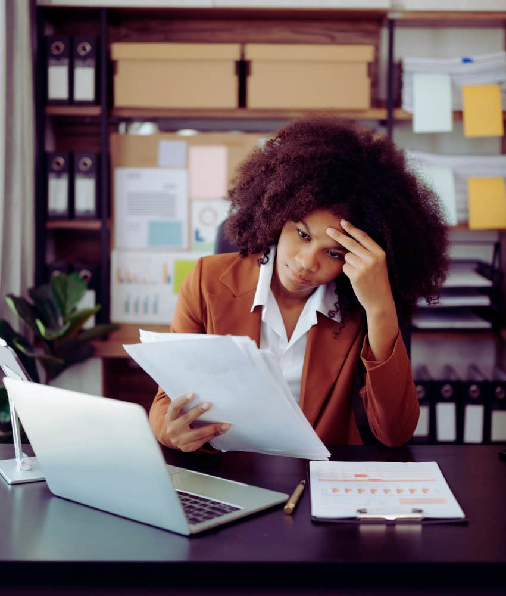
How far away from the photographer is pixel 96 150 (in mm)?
2793

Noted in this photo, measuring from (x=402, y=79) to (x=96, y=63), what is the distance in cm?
114

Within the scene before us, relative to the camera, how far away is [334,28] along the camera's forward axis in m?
2.68

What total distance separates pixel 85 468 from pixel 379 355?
591mm

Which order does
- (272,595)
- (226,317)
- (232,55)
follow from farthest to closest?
(232,55) > (226,317) > (272,595)

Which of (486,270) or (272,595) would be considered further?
(486,270)

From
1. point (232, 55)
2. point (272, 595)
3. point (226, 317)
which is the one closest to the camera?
point (272, 595)

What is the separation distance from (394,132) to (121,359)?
145 cm

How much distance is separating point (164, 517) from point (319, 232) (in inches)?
24.9

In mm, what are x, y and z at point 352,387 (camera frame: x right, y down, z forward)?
(194, 173, 1329)

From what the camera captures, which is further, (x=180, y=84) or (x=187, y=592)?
(x=180, y=84)

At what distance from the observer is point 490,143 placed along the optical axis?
2762mm

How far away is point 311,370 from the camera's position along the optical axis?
4.27 ft

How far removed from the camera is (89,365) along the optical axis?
101 inches

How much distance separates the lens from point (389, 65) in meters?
2.54

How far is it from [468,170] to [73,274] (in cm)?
148

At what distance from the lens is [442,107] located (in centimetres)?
249

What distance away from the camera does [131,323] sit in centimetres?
267

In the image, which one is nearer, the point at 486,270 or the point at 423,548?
the point at 423,548

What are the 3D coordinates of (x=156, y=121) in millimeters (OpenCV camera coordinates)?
(-391, -713, 2756)

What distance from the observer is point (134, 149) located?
8.68 ft

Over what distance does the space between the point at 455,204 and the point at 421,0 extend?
2.47ft

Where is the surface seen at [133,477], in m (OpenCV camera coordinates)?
(-0.13, 0.20, 0.76)
